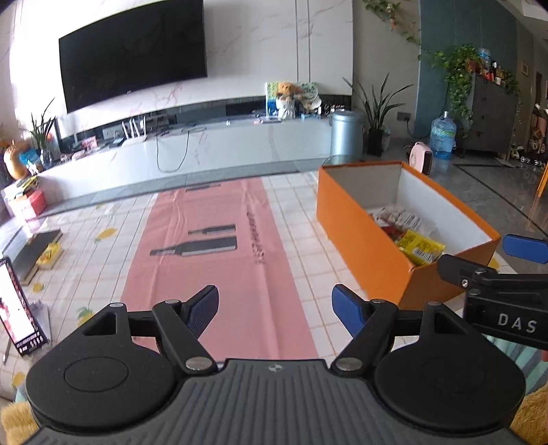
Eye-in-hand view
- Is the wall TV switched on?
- No, its screen is dark
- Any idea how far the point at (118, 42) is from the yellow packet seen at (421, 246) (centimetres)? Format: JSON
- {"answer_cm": 208.9}
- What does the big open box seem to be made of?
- It seems to be made of cardboard.
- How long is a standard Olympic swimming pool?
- A standard Olympic swimming pool is 50 metres long.
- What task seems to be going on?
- Packing or unpacking packets
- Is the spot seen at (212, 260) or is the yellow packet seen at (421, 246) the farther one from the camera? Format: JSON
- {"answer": "spot seen at (212, 260)"}
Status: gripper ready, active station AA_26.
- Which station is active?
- AA_26
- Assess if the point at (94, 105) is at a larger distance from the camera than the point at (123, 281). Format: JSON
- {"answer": true}
